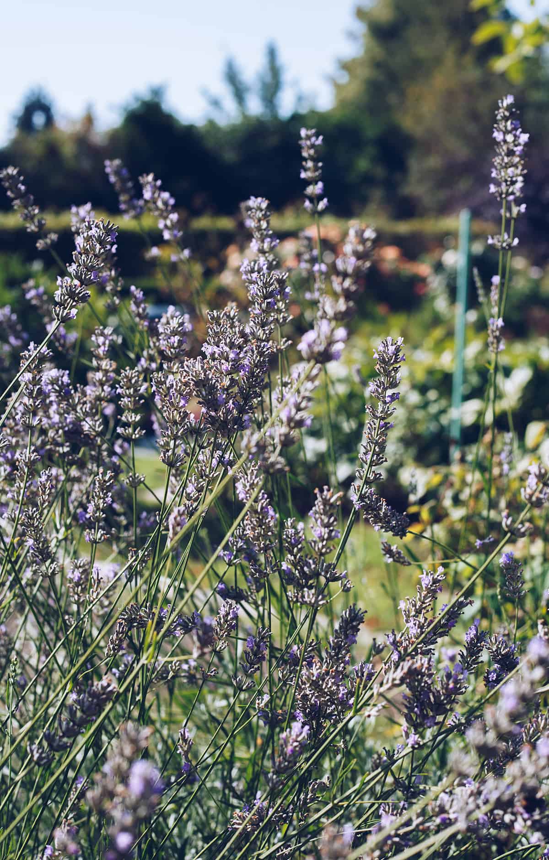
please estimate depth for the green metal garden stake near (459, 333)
Approximately 4.07 m
